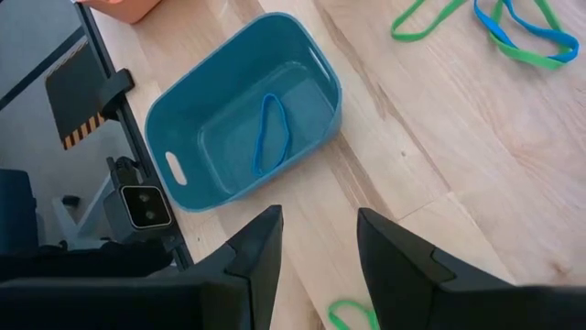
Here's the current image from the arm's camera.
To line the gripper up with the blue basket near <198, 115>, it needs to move 10.0 centimeters left.
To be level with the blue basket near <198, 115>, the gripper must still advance 18.1 centimeters.
